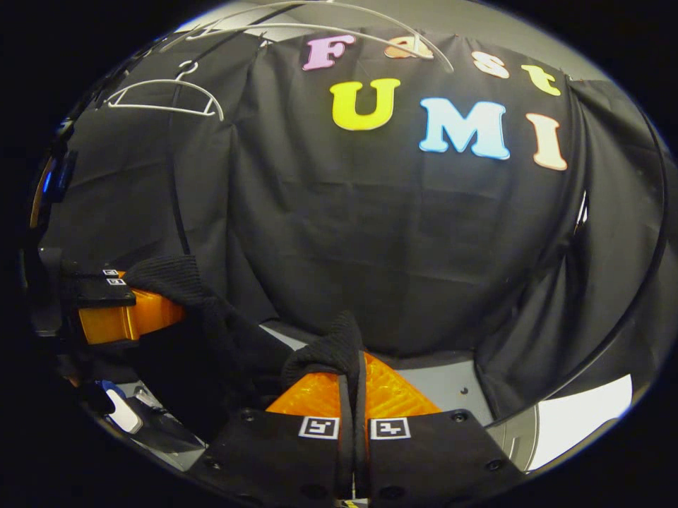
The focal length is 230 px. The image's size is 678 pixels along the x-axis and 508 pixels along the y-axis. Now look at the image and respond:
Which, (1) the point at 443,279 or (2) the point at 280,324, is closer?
(1) the point at 443,279

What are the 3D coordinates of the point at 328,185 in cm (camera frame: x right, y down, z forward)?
(-4.7, -31.6, 88.3)

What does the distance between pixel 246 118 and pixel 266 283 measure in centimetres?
97.7

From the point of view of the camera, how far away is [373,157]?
79.3cm

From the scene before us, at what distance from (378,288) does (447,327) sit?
0.394m

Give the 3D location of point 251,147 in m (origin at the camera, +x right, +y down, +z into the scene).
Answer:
(-0.429, -0.578, 0.919)

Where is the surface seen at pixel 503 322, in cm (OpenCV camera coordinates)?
(80.1, 37.9, 85.5)

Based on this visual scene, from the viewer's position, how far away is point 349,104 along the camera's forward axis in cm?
73.5

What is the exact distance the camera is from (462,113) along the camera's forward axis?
0.611 meters

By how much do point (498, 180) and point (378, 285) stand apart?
0.684 meters

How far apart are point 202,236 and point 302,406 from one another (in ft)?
3.641

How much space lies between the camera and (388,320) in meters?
0.960

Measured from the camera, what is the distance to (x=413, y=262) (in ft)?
2.817

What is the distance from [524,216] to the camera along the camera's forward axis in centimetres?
64.5

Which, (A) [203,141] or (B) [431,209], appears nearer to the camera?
(B) [431,209]

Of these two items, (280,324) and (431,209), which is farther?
(280,324)

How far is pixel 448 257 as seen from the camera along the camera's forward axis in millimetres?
807

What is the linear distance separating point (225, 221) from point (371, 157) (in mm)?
791

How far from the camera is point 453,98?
23.44 inches

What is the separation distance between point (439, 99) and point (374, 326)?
45.37 inches

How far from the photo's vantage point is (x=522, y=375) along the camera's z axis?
2.008ft
